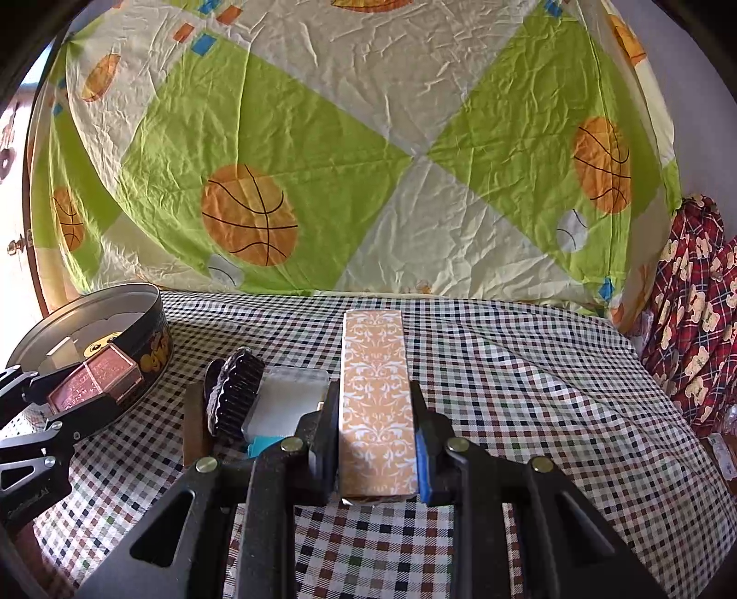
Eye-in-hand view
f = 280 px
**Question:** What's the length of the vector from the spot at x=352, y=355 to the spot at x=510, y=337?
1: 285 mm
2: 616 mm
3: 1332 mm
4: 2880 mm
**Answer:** 1

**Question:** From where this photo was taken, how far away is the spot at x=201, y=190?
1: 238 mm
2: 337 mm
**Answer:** 2

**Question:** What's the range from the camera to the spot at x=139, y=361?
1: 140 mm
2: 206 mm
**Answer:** 2

